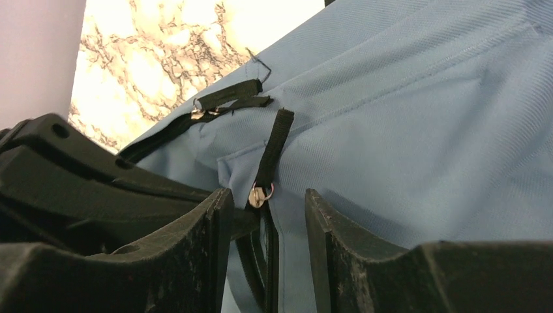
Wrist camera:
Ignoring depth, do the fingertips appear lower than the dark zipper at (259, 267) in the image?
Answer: no
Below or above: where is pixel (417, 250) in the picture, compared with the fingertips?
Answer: below
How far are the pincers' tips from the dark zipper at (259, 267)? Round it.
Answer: 0.06 meters
